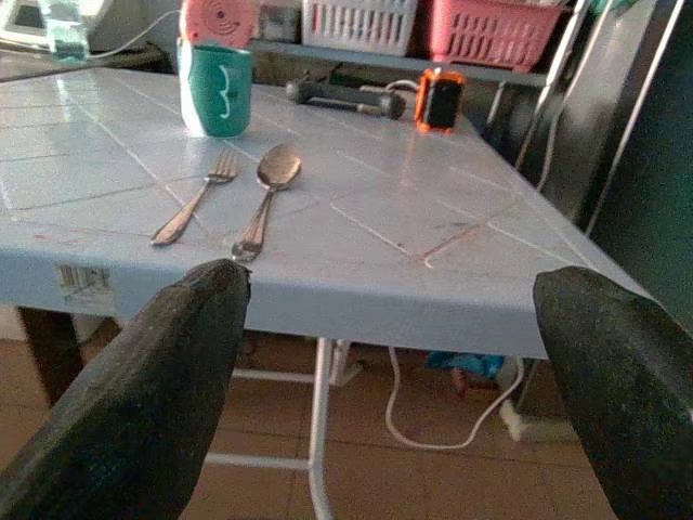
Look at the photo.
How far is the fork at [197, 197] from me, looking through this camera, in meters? Roughly 0.358 meters.
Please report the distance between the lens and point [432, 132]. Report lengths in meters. Roughly 0.711 meters.
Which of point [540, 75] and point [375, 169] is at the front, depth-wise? Point [375, 169].
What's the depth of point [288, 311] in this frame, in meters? Roughly 0.278 meters.
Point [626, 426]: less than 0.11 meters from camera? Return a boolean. True
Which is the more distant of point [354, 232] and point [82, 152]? Point [82, 152].
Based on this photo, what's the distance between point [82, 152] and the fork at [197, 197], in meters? Roughly 0.160 meters.
